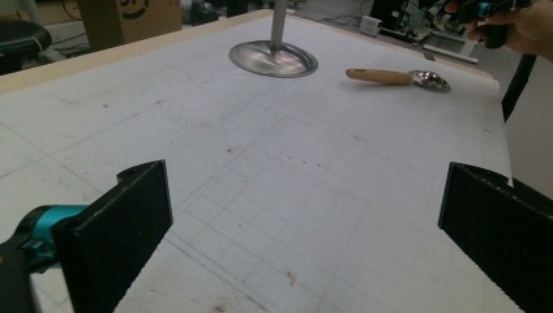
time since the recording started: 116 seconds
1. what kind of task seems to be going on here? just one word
manipulation
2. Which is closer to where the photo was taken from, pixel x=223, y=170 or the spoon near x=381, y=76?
pixel x=223, y=170
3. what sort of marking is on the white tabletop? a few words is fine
faint grid lines and smudges
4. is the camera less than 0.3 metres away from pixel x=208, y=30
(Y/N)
N.
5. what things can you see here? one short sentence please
there's a metal utensil with a wooden handle, a stand with a round metal base, a white table, a cardboard box and black gripper fingers.
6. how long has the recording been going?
it's been going for 116 seconds.
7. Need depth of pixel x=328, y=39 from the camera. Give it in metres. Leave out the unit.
0.60
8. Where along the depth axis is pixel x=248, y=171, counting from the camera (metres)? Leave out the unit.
0.26
